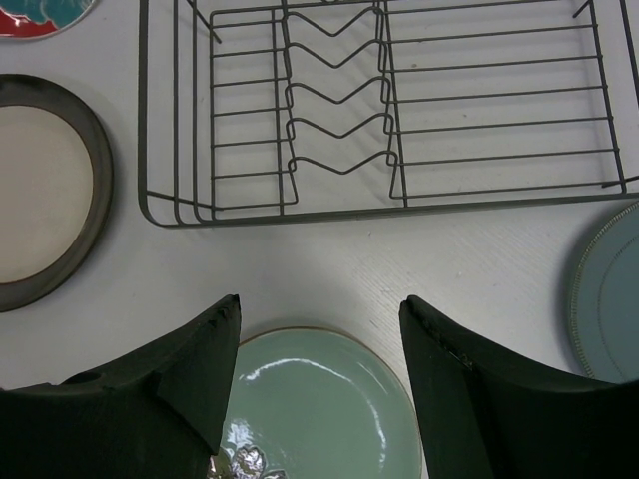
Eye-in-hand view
**Question:** Do you have the pale green plate in sight? Yes or no?
**Answer:** yes

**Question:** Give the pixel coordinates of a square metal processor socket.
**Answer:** not found

**Question:** Where in the image do you see a grey-teal plate, and how far from the camera (in inches)?
**Answer:** <609, 290>, 13.2 inches

